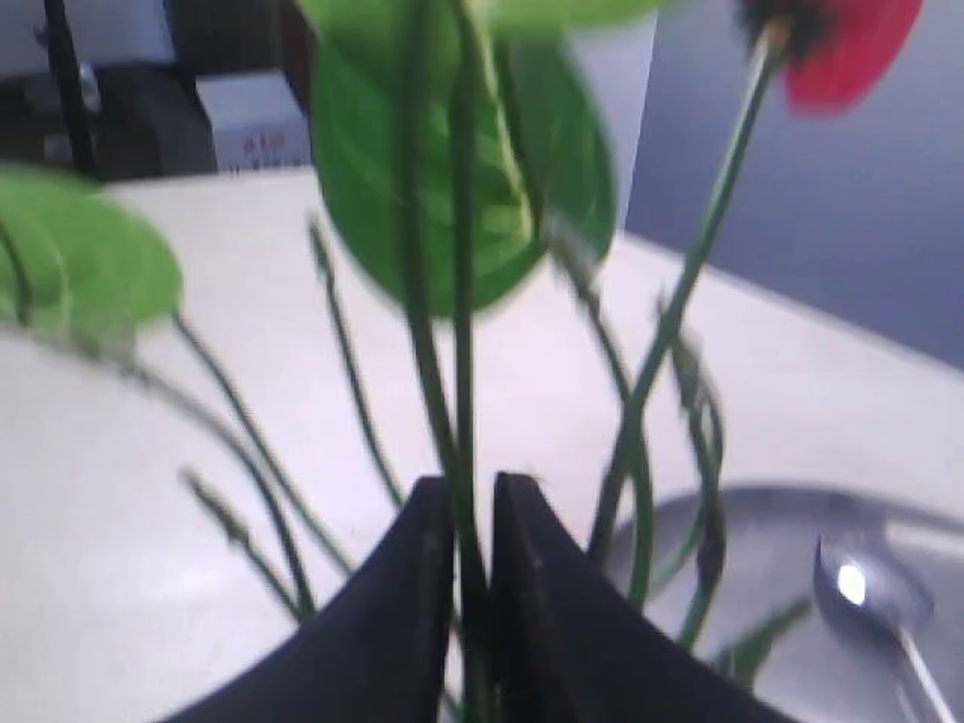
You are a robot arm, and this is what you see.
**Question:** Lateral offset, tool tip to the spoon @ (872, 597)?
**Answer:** 16.5 cm to the right

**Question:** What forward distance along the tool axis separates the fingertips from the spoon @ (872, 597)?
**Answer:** 14.9 cm

